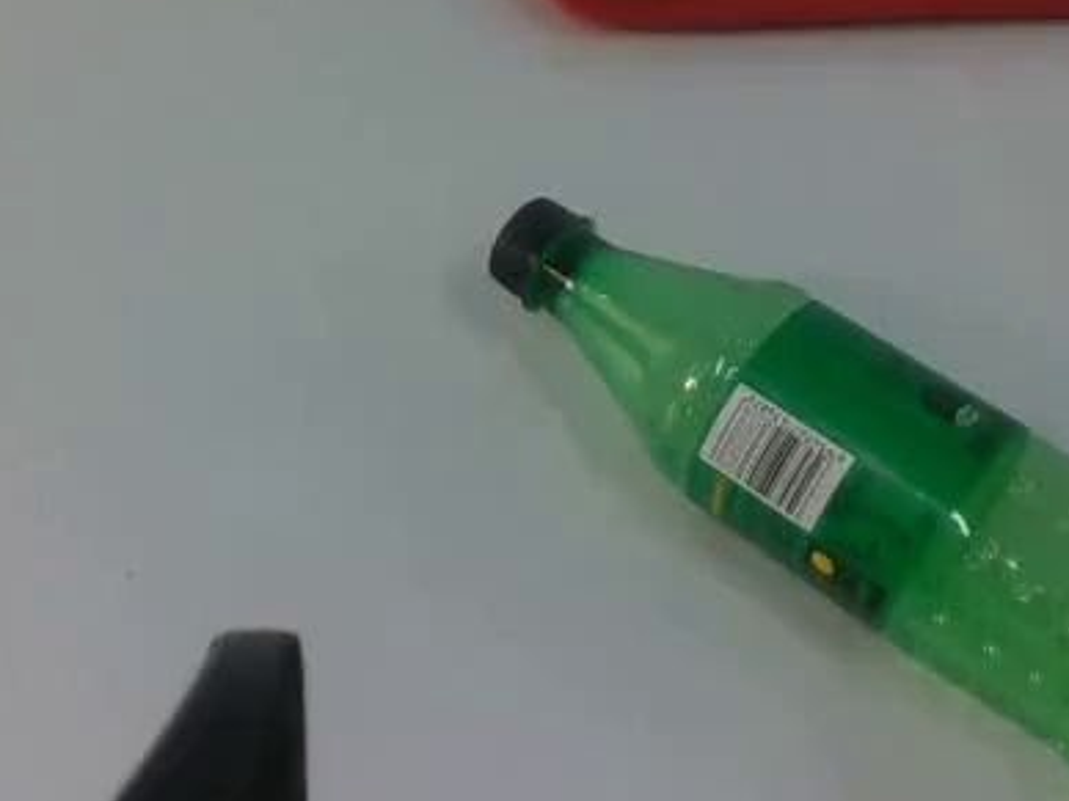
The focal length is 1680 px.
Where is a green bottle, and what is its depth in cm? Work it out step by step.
Position in the image: (883, 483)
Edge pixels: (825, 593), (969, 395)
Size in pixels = sqrt((969 - 825)^2 + (593 - 395)^2) = 245 px
Actual size ≈ 6.0 cm
Distance from the camera = focal length * actual size / size in pixels = 1680 * 6.0 / 245 = 41.1 cm
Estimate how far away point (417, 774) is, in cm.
41.3
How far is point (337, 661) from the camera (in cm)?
43.3
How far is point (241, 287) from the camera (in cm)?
51.2
